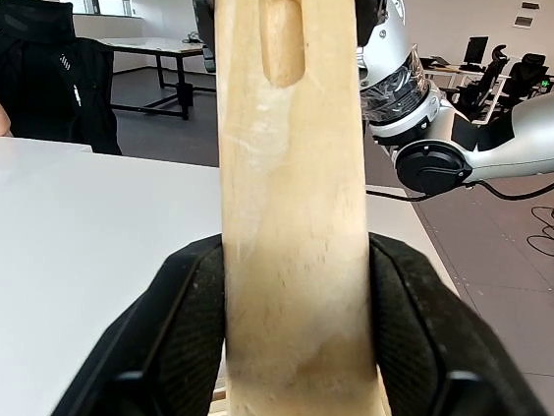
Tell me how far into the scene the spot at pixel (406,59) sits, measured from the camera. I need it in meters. 0.278 m
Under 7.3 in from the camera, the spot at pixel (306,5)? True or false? true
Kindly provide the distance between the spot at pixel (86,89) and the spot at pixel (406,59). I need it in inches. 49.5 in
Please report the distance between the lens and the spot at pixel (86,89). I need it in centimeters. 117.1 cm
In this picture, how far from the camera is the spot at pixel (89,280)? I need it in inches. 15.2 in
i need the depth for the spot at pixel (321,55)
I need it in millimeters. 80 mm
